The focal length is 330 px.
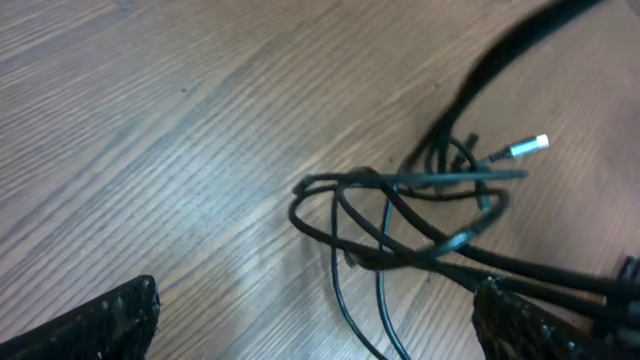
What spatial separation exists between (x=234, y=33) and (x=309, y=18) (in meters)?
0.085

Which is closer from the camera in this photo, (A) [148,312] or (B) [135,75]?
(A) [148,312]

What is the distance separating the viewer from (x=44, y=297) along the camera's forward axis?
0.229 meters

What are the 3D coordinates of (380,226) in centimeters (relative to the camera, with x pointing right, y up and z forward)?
(5.9, -4.6, 32.4)

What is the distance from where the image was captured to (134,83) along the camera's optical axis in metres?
0.280

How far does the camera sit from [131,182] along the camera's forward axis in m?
0.263

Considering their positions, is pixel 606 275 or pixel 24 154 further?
pixel 606 275

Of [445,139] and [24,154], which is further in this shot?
[445,139]

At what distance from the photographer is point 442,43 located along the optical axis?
1.334 ft

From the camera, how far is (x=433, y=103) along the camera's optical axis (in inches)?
14.99

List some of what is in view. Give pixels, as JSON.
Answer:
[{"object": "looped cables", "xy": [400, 214]}]

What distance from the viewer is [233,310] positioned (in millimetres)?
266

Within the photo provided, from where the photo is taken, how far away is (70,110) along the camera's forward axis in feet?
0.853

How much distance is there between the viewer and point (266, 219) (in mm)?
291

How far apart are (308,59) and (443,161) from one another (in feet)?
0.610

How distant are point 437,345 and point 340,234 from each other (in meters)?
0.146

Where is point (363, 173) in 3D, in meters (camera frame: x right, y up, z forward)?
(0.043, 0.007, 0.328)

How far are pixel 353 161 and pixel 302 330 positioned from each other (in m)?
0.164
